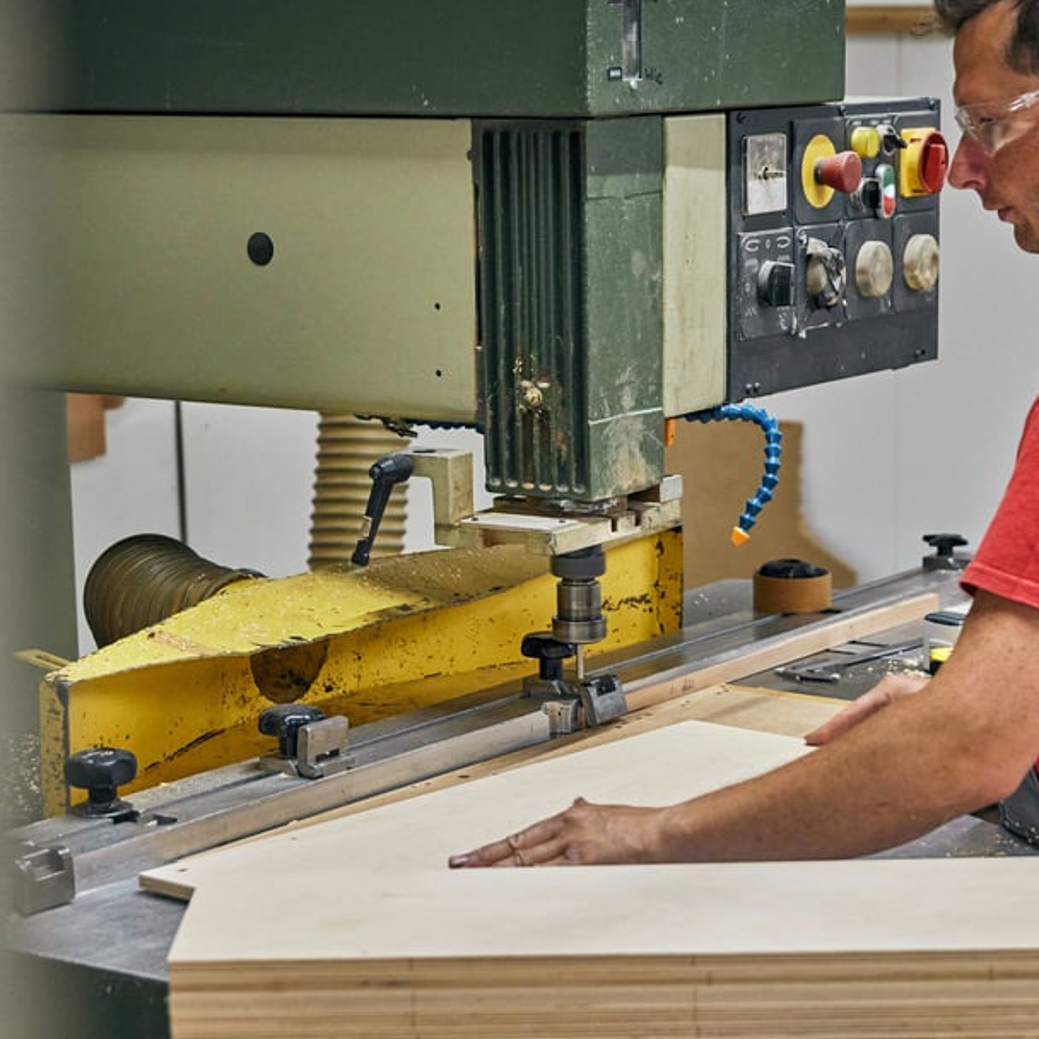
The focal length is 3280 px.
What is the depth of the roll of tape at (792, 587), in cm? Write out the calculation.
Endpoints: (753, 587), (832, 587)
Real span: about 7.4 cm
Span in pixels = 832 - 753 = 79 px
Depth = focal length * real span / span in pixels = 3280 * 7.4 / 79 = 307.2 cm
